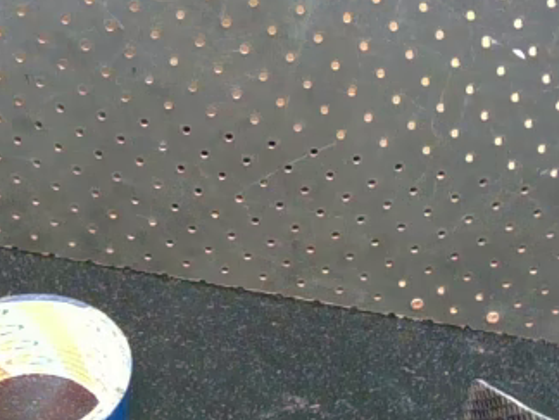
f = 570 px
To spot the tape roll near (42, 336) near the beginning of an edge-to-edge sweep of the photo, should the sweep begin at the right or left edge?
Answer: Left.
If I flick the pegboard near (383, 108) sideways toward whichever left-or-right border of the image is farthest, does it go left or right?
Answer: Left.
